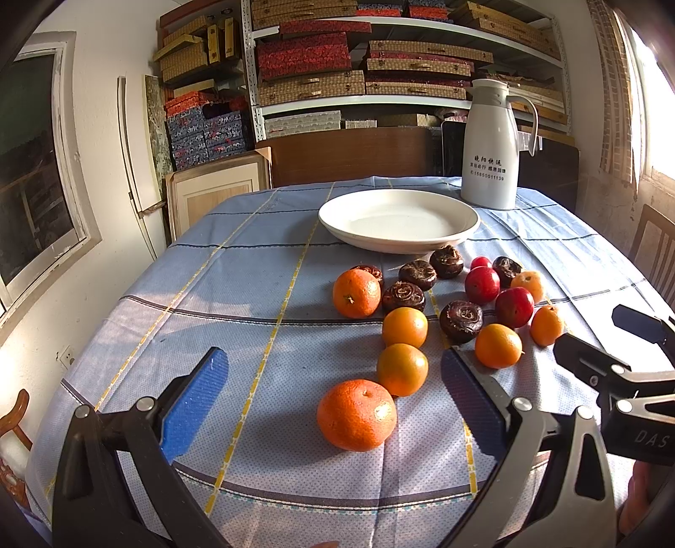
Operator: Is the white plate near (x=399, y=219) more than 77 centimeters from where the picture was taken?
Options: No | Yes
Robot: No
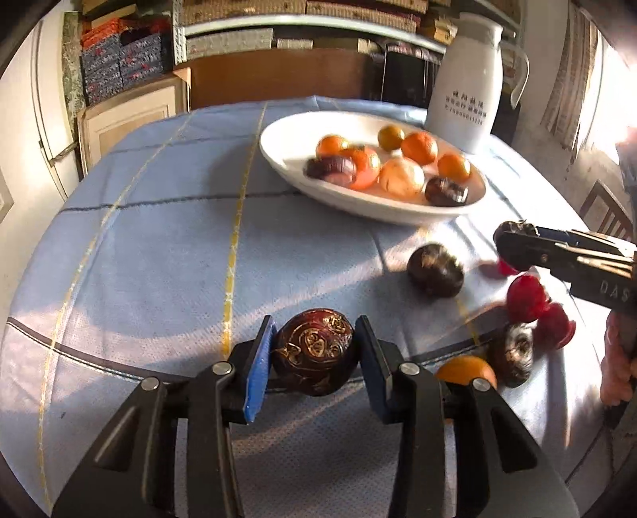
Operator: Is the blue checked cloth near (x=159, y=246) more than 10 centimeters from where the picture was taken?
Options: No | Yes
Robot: Yes
